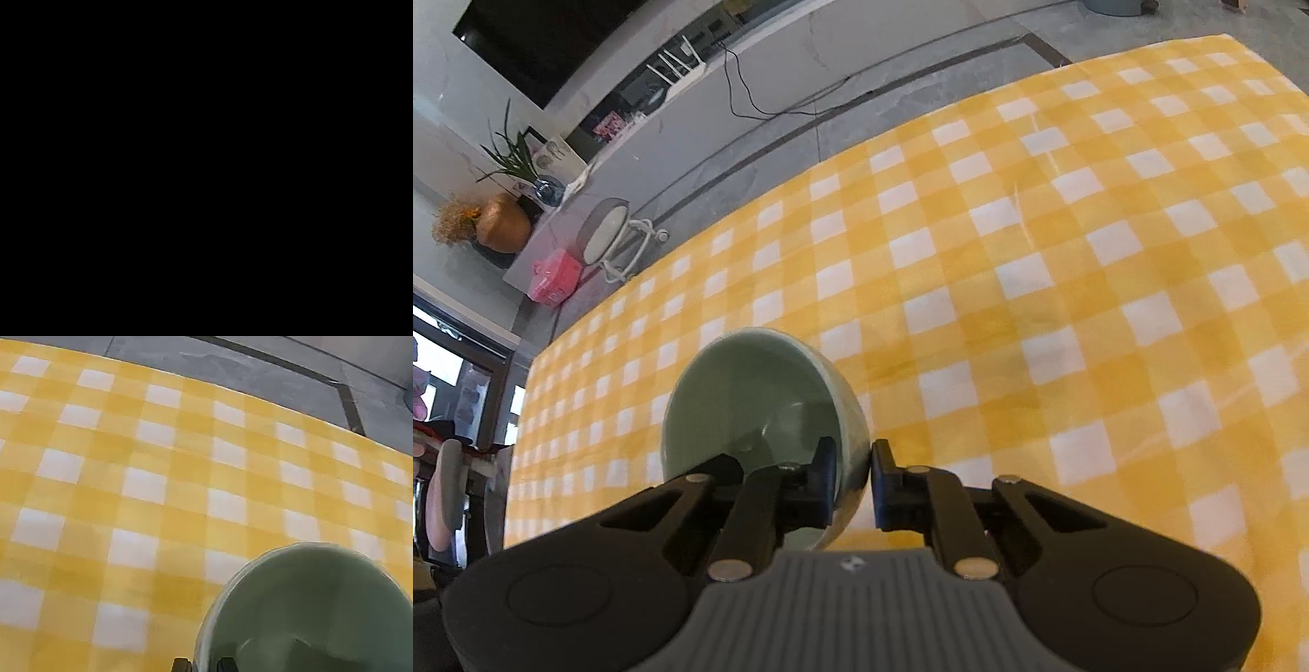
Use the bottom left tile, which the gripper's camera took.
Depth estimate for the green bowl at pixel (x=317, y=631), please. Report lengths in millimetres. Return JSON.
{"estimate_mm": 176}
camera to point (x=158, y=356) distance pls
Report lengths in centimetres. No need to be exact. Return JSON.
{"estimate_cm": 119}
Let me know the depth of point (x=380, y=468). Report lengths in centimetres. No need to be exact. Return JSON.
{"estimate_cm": 44}
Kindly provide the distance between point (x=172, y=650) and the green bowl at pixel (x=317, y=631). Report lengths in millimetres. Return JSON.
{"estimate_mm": 100}
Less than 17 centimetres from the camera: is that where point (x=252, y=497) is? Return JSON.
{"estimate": false}
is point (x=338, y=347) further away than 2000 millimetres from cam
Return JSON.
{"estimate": false}
